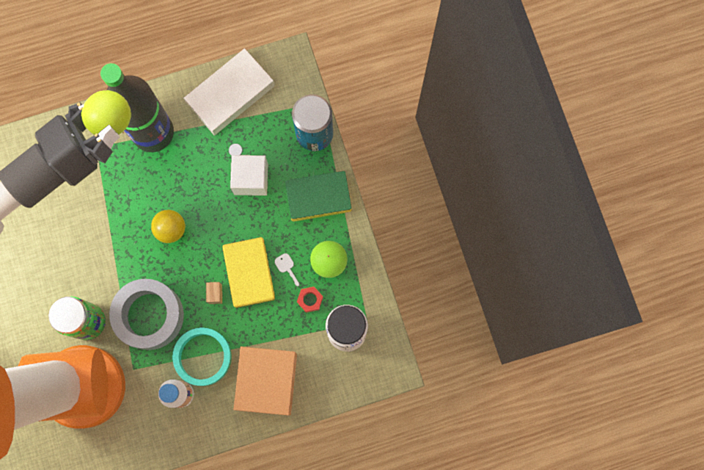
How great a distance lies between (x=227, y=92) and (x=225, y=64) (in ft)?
0.169

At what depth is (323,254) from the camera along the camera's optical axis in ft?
5.280

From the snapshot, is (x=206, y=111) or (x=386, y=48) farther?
(x=386, y=48)

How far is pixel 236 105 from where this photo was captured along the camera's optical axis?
1684 mm

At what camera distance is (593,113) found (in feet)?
8.402

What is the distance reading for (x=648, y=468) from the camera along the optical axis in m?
2.398

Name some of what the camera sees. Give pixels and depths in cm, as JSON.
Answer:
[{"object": "cube", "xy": [248, 175], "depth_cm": 163.3}]

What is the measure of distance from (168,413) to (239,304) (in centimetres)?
21.7

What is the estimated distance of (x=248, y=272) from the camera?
163.6 centimetres

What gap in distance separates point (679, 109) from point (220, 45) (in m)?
1.235

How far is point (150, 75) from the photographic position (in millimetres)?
2578

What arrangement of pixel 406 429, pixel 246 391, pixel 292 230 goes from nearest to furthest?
1. pixel 246 391
2. pixel 292 230
3. pixel 406 429

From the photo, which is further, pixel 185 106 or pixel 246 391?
pixel 185 106

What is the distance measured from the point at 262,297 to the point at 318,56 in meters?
1.124

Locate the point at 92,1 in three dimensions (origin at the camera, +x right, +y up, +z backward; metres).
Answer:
(-0.704, 0.630, -2.615)

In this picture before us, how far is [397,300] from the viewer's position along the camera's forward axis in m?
2.472

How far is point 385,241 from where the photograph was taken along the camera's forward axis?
2499 mm

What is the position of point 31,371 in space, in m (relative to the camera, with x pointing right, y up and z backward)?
(-0.427, -0.182, -1.285)
